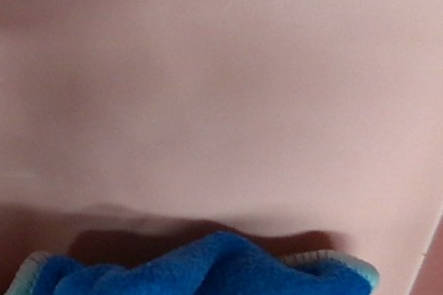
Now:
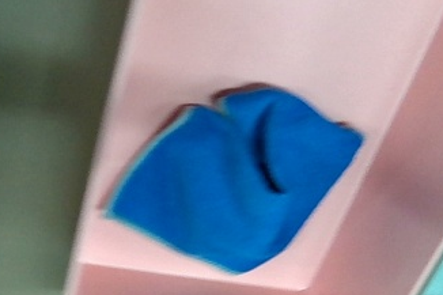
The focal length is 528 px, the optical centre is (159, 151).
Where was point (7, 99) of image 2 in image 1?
out of view
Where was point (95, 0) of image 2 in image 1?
out of view
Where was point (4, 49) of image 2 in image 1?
out of view
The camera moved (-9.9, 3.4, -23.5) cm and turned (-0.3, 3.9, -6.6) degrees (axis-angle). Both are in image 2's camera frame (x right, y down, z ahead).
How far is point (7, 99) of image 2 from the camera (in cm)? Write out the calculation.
Same point in image 1: out of view, so can't triangulate
Depth by eye ≈ 37.6 cm
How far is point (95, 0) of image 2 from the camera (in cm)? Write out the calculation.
Same point in image 1: out of view, so can't triangulate
Depth by eye ≈ 34.9 cm
